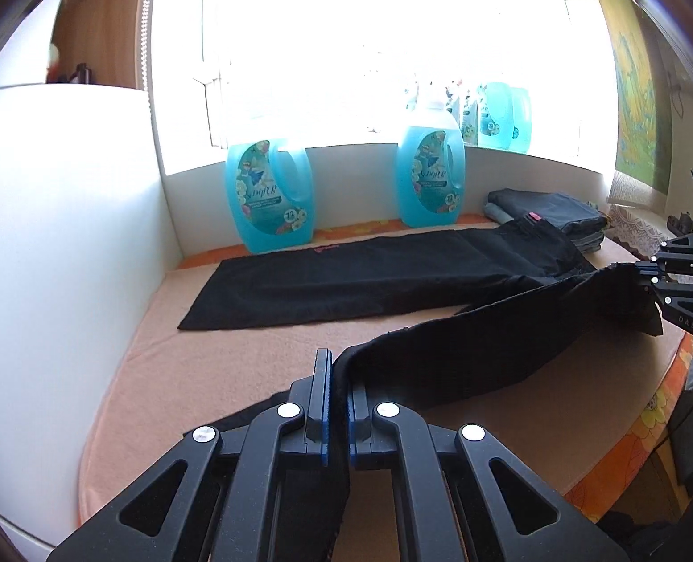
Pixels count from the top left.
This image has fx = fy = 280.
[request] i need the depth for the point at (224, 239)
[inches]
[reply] 20.8 in
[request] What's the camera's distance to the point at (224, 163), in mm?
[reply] 448 mm
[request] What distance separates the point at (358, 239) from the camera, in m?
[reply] 0.487 m
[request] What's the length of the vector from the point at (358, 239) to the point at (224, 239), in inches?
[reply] 11.1 in
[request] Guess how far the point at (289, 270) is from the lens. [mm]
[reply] 398 mm
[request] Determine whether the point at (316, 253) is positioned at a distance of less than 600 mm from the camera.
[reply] yes
